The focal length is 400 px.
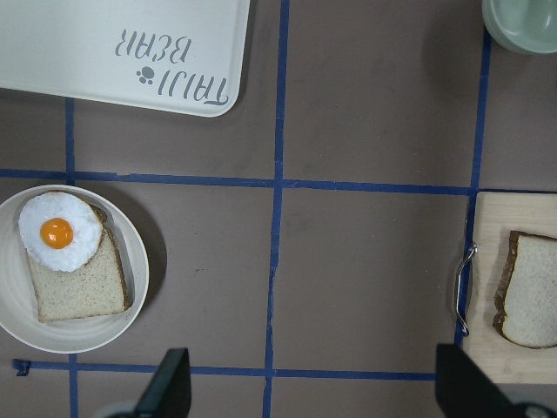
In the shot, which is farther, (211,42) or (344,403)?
(344,403)

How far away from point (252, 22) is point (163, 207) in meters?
0.239

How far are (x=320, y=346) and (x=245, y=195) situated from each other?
211 millimetres

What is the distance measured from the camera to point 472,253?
1.605ft

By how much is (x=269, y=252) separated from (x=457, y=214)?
234mm

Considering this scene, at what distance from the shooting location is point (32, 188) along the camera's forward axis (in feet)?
1.474

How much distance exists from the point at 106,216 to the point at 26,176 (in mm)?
107

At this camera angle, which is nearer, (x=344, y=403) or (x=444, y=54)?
(x=444, y=54)

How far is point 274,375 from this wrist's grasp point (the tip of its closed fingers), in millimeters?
385

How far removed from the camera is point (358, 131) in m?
0.478

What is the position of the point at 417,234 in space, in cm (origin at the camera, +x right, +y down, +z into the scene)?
(16.7, 3.1, 49.5)

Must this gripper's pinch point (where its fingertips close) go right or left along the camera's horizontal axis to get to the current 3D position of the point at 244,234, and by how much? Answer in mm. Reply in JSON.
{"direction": "left", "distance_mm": 55}

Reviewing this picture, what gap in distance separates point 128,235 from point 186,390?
371 millimetres

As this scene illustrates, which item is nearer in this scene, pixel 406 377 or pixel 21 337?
pixel 21 337

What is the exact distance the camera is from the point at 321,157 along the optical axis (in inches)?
18.92

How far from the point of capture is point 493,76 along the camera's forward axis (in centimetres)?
47.3

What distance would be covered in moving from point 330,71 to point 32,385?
1.755 ft

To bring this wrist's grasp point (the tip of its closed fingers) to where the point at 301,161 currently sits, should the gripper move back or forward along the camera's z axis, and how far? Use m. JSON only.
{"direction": "forward", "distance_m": 0.321}

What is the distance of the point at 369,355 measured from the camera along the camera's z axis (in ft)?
1.681

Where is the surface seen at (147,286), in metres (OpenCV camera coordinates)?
(-0.153, 0.090, 0.466)

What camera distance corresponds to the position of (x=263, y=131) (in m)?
0.475

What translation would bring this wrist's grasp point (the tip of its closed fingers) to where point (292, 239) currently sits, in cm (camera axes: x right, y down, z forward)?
(0.3, -2.0, 33.2)

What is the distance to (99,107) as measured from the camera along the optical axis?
46.8cm

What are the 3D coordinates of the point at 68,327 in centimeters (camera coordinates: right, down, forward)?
(-25.8, 14.4, 49.1)

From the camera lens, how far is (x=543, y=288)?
0.481m
